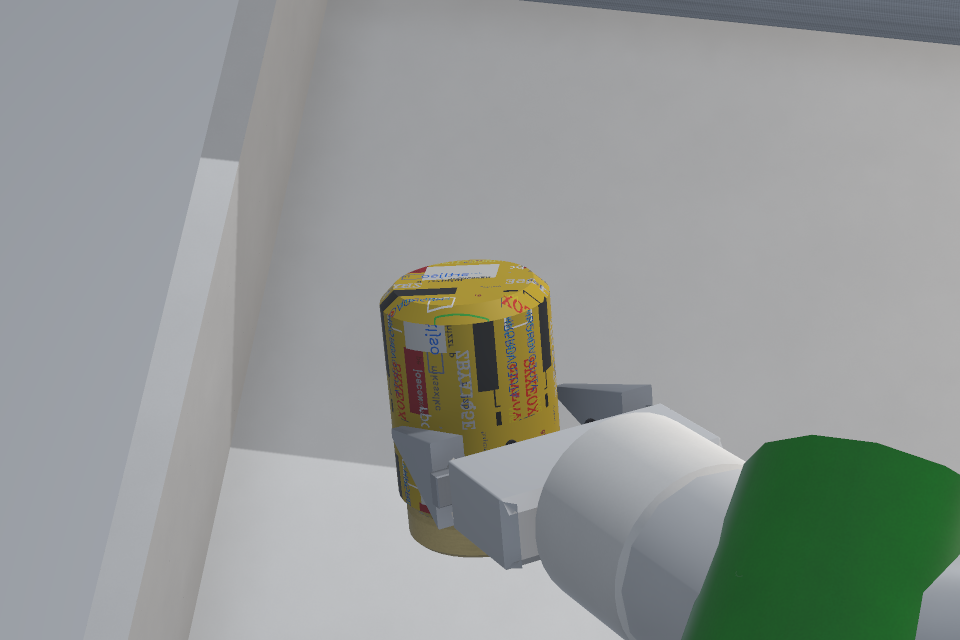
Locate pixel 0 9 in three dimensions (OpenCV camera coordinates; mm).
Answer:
(-569, -368, 2403)

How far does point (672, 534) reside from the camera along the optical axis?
2.117ft

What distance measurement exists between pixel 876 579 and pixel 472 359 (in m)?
0.25

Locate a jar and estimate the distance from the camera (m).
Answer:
[467, 367], 0.788 m

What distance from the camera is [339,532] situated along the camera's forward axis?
3.508 ft

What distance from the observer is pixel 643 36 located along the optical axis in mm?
1214

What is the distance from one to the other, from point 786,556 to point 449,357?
0.751ft

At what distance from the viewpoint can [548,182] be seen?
1.17m

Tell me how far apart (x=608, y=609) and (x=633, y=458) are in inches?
2.02

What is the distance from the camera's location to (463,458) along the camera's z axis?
2.449ft

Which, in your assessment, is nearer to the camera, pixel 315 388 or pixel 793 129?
pixel 315 388

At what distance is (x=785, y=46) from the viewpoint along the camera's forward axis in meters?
1.21

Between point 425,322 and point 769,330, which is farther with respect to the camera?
point 769,330

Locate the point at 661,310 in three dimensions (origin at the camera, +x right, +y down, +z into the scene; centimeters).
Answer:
(10.1, -0.5, 112.7)

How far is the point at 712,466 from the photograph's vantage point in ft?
2.19

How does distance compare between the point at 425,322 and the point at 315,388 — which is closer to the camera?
the point at 425,322

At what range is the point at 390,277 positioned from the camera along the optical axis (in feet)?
3.74

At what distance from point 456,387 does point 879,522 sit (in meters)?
0.24
